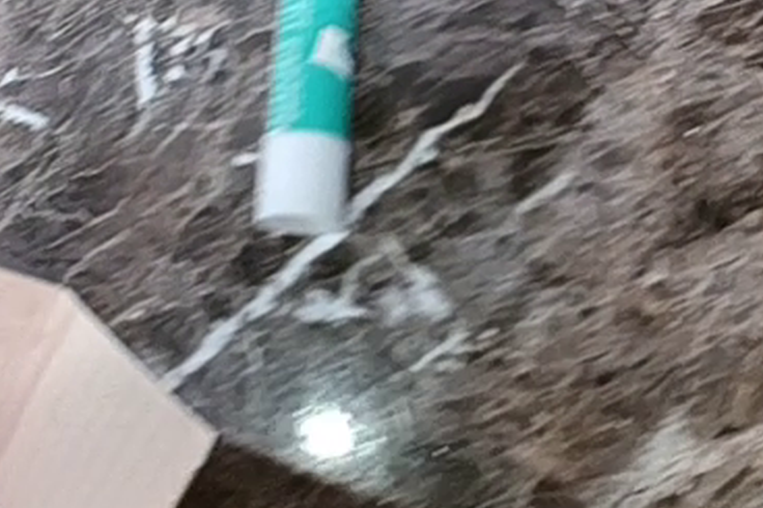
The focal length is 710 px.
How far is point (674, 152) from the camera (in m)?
0.174
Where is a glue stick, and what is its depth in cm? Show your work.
Position in the image: (309, 127)
Edges: (271, 82), (352, 87)
Size in the image = √((352 − 271)² + (87 − 82)²) = 81 px
True size ≈ 2.3 cm
Depth = focal length × true size ÷ size in the image = 710 × 2.3 ÷ 81 = 20.2 cm
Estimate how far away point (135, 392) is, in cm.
21.1
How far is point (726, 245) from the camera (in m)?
0.163
